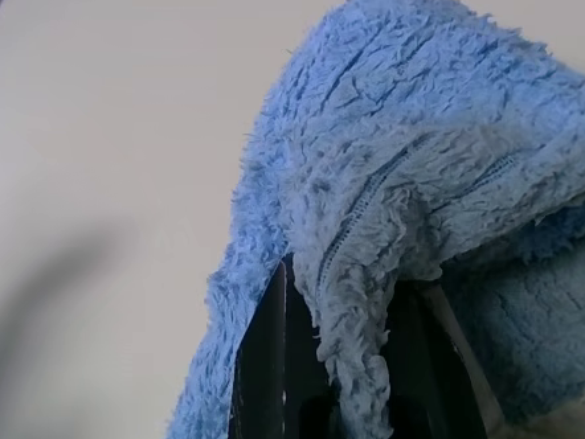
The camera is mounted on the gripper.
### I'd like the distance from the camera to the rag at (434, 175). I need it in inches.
3.8 inches

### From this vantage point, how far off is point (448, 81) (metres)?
0.111 metres

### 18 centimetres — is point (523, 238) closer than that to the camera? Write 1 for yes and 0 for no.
1

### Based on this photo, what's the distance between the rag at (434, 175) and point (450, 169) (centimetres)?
0.3 centimetres

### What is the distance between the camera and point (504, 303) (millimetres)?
115 millimetres

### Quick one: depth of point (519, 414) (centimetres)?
10.6 centimetres

